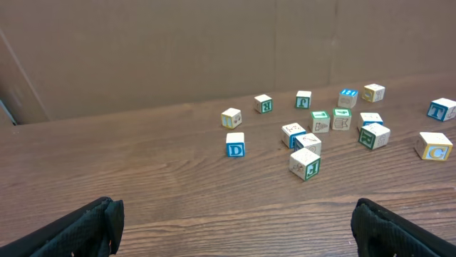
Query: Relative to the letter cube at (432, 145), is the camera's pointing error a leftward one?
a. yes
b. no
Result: a
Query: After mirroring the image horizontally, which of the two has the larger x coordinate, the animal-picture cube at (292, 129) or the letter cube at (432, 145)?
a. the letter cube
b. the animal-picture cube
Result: b
